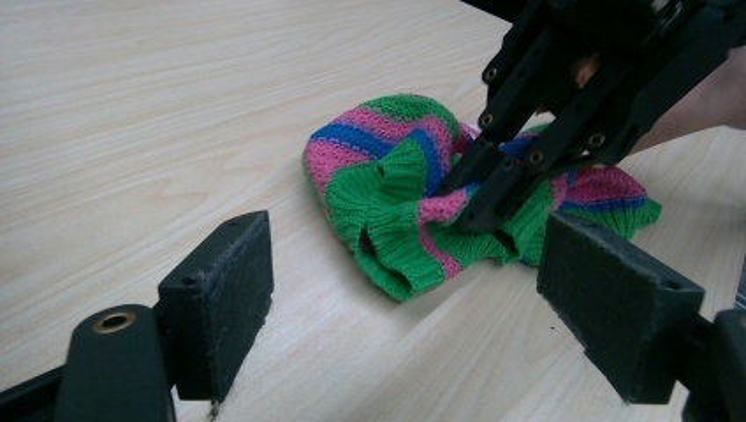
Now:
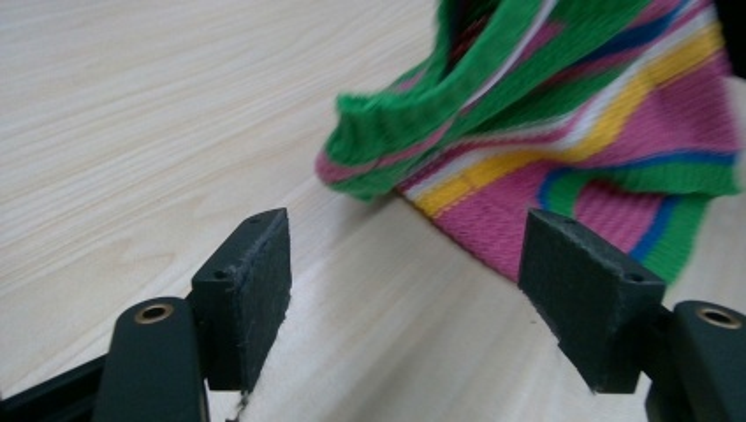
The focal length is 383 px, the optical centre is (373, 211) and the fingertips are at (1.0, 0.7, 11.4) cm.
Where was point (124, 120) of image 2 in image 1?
[168, 87]
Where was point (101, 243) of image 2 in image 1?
[145, 179]
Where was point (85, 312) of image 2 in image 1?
[131, 228]
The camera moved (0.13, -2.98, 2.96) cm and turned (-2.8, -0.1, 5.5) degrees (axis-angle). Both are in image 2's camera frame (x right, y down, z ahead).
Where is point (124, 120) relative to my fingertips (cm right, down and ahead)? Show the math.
In image 1: (168, 87)
Lens distortion: small
Without the rotation = (168, 87) rotated by (2.8, 0.1, -5.5) degrees = (154, 87)
Parallax in y = 87 − 120 = -33 px
Pixels from centre = 87 − 211 = -124 px
Depth = (focal length × move down − pixels from centre × move ahead) / parallax = (383 × (-2.98) − (-124) × 2.96) / (-33) = (-1141.34 − (-367.04)) / (-33) = -774.3 / (-33) = 23.5 cm
Right of the camera ≈ -15.5 cm
Down from the camera ≈ -5.6 cm
Offset = (right, down, depth) − fingertips = (-15.5, -5.6, 23.5) − (1.0, 0.7, 11.4) = (-16.5, -6.3, 12.1) cm
Is that point where the fingertips would close? no
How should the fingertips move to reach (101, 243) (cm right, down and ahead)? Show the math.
In image 1: (145, 179)
Lens distortion: small
Without the rotation = (145, 179) rotated by (2.8, 0.1, -5.5) degrees = (142, 182)
Parallax in y = 182 − 243 = -61 px
Pixels from centre = 182 − 211 = -29 px
Depth = (focal length × move down − pixels from centre × move ahead) / parallax = (383 × (-2.98) − (-29) × 2.96) / (-61) = (-1141.34 − (-85.84)) / (-61) = -1055.5 / (-61) = 17.3 cm
Right of the camera = (x − centre x) × depth / focal length = (101 − 373) × 17.3 / 383 = -12.3 cm
Down from the camera = (y − centre y) × depth / focal length = (243 − 211) × 17.3 / 383 = 1.4 cm
Offset = (right, down, depth) − fingertips = (-12.3, 1.4, 17.3) − (1.0, 0.7, 11.4) = (-13.3, 0.7, 5.9) cm
Is that point where the fingertips would close? no
